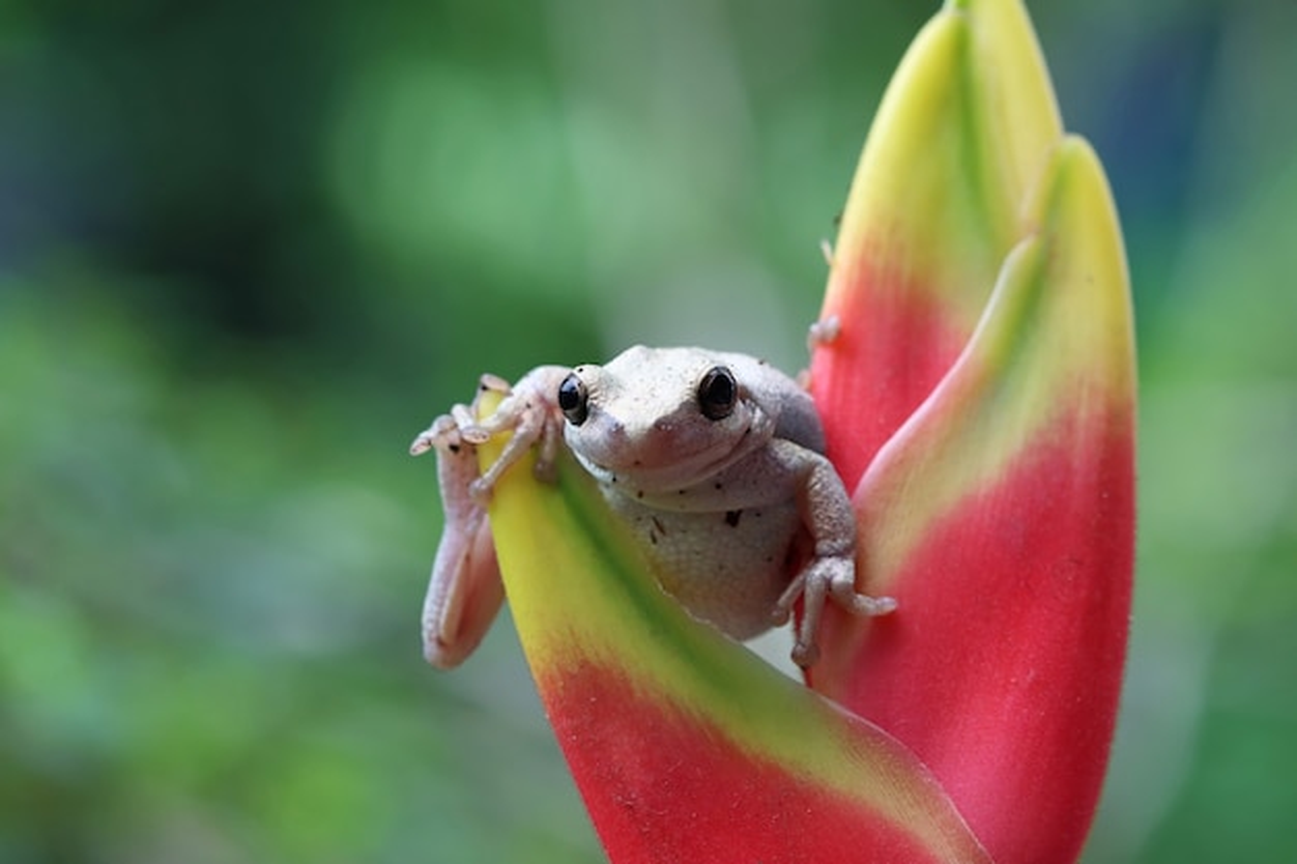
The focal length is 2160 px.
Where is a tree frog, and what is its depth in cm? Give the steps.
Position in the image: (664, 483)
Opposite edges: (411, 450), (850, 504)
Span in the image = √((850 - 411)² + (504 - 450)²) = 442 px
Real span ≈ 4.0 cm
Distance from the camera = focal length × real span / span in the image = 2160 × 4.0 / 442 = 19.5 cm
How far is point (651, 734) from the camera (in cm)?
17.5
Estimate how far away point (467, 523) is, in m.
0.203
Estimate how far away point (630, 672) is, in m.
0.175
